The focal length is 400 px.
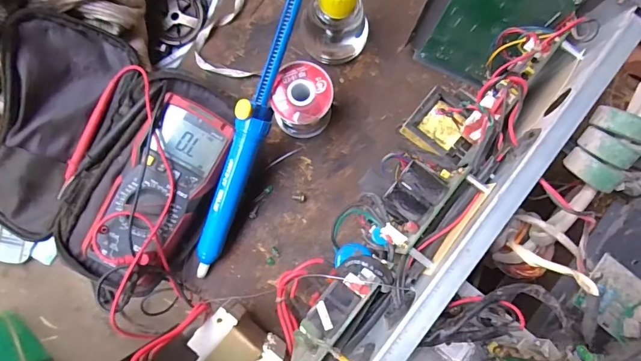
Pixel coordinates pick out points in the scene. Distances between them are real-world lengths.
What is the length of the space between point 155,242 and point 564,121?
362 millimetres

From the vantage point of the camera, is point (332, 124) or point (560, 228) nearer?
point (560, 228)

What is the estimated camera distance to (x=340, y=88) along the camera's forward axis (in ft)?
1.54

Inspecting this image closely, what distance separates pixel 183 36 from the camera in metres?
0.47

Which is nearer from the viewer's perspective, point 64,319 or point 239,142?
point 239,142

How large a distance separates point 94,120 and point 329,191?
0.861ft

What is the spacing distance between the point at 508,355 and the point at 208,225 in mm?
289

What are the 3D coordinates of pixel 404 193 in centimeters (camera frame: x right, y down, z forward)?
(5.5, 0.8, 26.2)

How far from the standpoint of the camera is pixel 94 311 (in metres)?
1.24

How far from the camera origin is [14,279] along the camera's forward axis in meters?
1.22

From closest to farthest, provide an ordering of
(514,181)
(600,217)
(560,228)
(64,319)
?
(514,181)
(560,228)
(600,217)
(64,319)

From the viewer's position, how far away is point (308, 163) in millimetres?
455

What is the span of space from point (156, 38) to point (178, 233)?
0.759ft

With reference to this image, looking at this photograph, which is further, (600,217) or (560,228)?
(600,217)

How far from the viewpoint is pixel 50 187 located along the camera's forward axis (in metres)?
0.43

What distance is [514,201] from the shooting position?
250 millimetres

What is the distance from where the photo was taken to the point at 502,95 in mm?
286

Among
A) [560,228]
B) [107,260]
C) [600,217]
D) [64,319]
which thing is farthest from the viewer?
[64,319]

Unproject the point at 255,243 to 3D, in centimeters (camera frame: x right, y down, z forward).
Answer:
(-7.1, 7.0, 44.4)

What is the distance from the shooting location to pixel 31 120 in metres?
0.41

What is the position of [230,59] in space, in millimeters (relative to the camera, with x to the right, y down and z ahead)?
(-105, -140, 467)

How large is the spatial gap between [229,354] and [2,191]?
0.31 meters

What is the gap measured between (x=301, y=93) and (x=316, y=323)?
226 mm
